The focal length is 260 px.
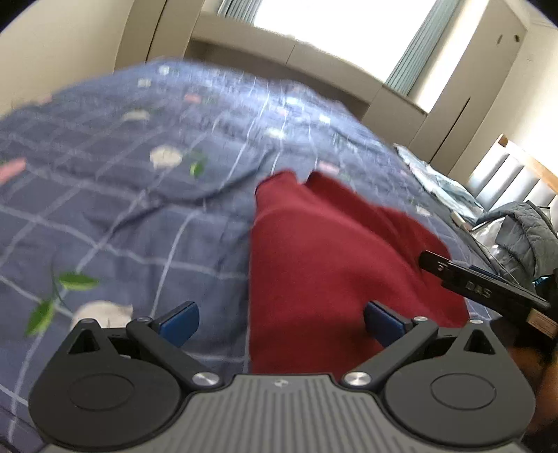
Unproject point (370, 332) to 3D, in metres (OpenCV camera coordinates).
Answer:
(0.048, 0.050, 0.128)

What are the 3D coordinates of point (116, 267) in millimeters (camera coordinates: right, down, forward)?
(-125, 20, 166)

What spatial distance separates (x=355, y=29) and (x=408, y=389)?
256.2 centimetres

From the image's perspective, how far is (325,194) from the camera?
0.849ft

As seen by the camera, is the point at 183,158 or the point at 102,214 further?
the point at 183,158

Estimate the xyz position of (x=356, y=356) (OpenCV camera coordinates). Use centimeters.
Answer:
(4.0, 6.2, 12.5)

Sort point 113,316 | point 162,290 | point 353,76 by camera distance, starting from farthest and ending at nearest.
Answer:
point 353,76
point 162,290
point 113,316

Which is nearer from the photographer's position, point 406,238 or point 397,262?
point 397,262

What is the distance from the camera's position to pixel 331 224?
0.19 meters

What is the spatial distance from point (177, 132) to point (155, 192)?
0.540 ft

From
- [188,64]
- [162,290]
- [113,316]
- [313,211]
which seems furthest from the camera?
[188,64]

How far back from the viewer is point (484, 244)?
682 millimetres

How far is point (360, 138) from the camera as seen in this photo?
0.80 m

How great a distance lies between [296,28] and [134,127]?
85.70 inches

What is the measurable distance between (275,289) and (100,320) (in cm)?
11.6

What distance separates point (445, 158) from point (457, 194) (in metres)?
1.16

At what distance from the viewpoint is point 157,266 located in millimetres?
182

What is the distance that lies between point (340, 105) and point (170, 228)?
1260 millimetres

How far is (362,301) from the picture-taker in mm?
146

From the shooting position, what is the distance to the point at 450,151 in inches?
72.09

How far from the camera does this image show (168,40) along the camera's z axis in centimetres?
124.0

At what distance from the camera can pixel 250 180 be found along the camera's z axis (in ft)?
1.07

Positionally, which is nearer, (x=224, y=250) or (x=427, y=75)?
(x=224, y=250)
